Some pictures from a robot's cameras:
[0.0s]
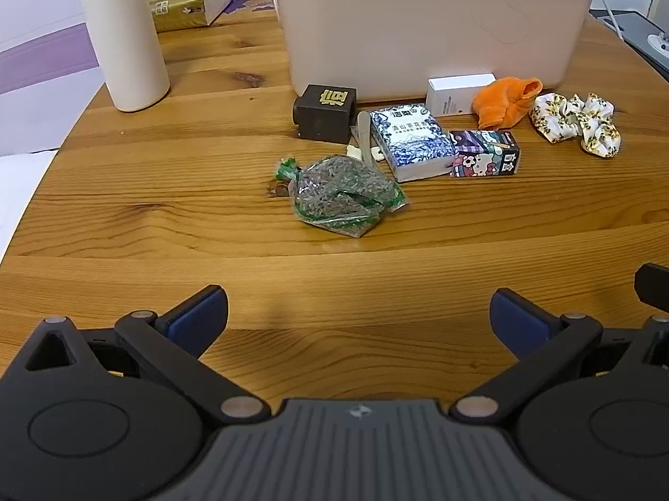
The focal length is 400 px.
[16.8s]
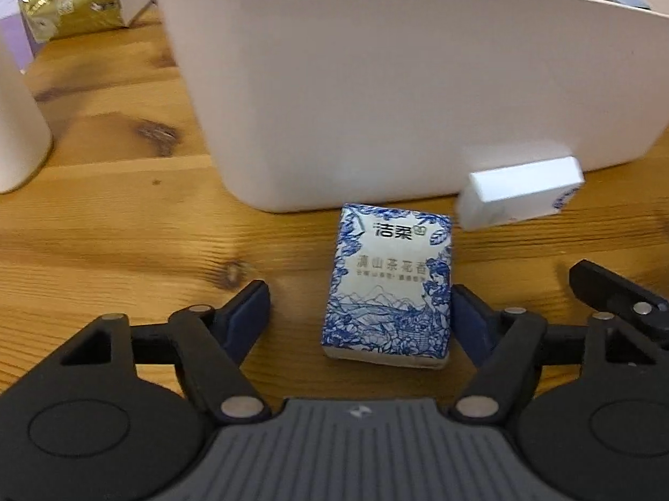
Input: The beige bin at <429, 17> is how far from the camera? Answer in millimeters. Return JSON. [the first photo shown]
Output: {"result_mm": 263}
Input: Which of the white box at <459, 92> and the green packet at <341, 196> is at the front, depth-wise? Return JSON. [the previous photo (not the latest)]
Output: {"result": "green packet"}
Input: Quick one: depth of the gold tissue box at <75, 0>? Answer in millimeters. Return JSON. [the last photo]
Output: {"result_mm": 265}
